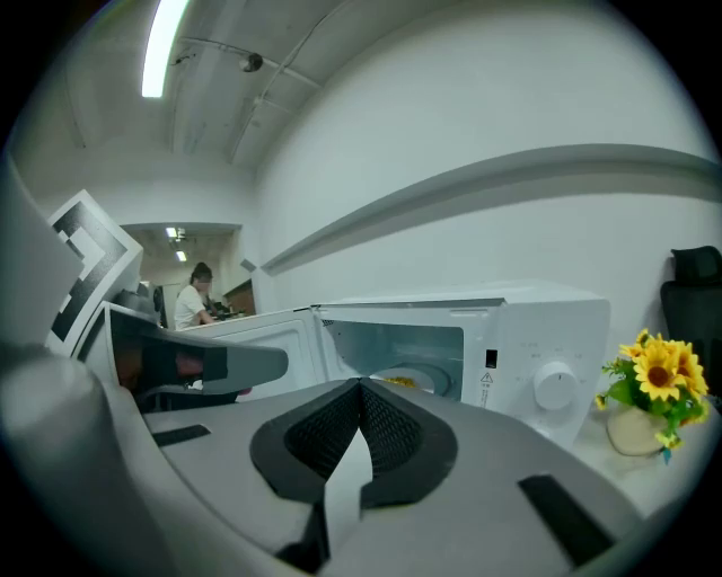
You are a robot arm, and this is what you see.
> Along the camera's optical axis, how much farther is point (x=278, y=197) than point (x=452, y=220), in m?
By about 0.85 m.
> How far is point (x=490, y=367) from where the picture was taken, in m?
It's about 0.16 m away.
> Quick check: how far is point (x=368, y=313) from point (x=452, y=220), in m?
Best guess: 0.79 m.
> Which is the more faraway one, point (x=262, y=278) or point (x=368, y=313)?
Point (x=262, y=278), I'd say.
